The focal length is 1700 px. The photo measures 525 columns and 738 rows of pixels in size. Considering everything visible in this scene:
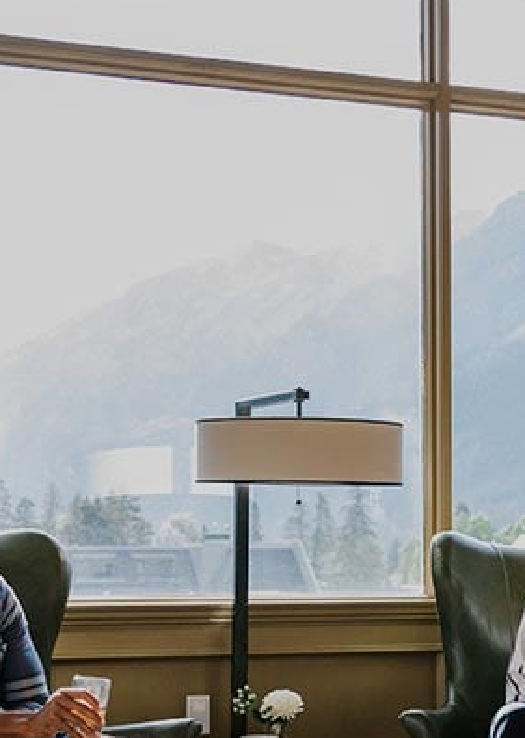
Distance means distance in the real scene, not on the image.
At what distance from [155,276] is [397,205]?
81 centimetres

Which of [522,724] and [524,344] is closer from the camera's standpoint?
[522,724]

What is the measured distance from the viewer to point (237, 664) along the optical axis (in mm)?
4419

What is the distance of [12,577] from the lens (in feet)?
13.8

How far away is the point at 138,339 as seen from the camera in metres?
4.79

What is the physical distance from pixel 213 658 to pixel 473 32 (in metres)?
2.09

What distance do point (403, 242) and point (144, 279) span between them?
2.74 ft

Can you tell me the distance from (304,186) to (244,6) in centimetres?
55

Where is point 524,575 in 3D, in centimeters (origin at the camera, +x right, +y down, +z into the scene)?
(73, 58, 476)

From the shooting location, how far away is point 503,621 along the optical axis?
184 inches

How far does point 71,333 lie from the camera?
4732 millimetres

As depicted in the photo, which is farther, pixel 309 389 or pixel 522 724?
pixel 309 389

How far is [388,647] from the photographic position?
487 centimetres

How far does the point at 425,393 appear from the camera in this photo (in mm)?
5131

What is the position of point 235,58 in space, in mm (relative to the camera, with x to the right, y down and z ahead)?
(-79, -904, 4983)

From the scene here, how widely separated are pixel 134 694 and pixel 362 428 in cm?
102

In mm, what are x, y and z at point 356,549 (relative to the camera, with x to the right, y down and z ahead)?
(276, 531, 4986)

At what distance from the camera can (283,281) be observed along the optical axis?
16.4 feet

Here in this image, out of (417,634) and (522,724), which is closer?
(522,724)

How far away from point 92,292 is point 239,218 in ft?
1.65

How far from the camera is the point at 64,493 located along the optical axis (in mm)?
4671
